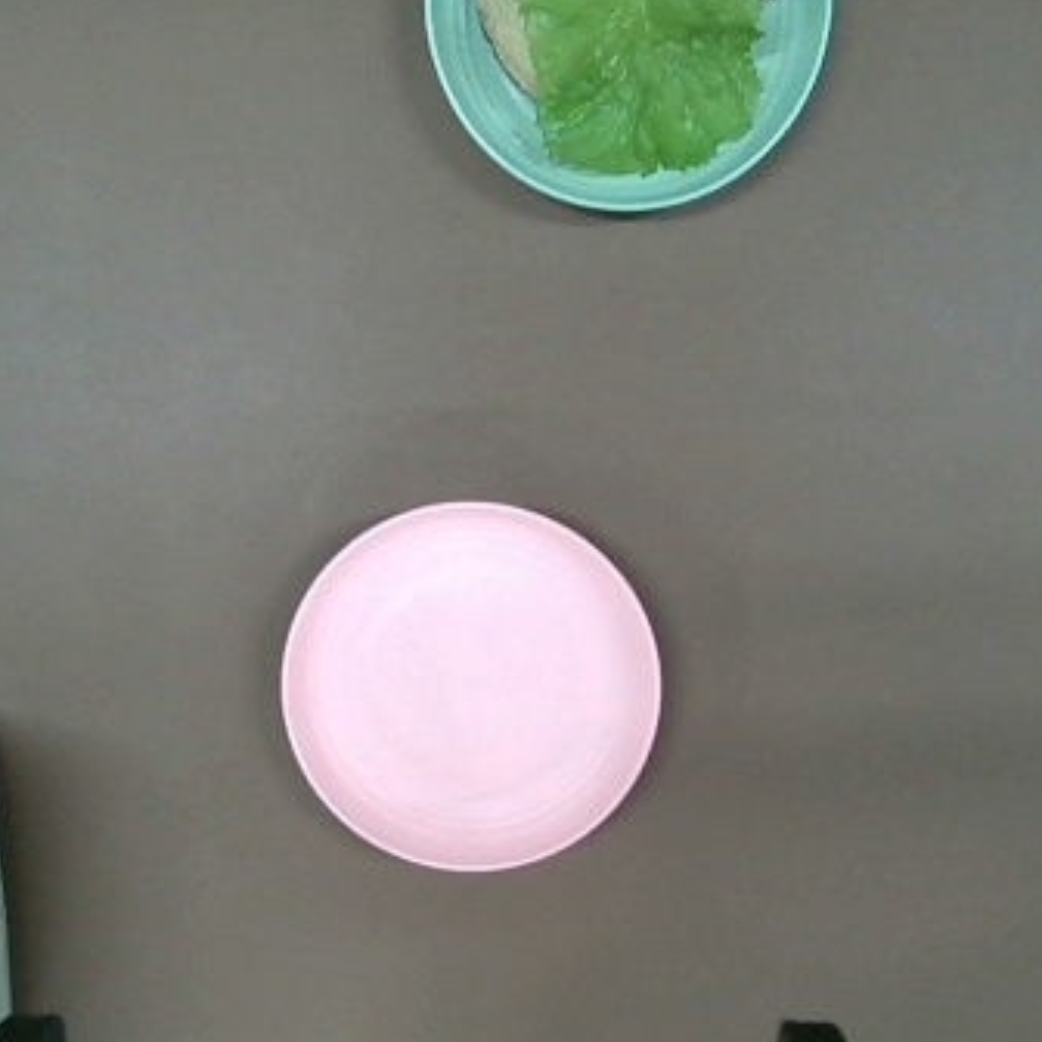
<question>With the gripper opened to 100 mm, will the pink plate at x=469, y=674 fit between the fingers?</question>
<answer>no</answer>
<question>How much distance separates the camera from the blue plate at x=463, y=38, in mm?</question>
<answer>roughly 589 mm</answer>
<question>Tell me the distance from the camera to the pink plate at x=469, y=674. (in mm)</question>
<answer>roughly 656 mm</answer>
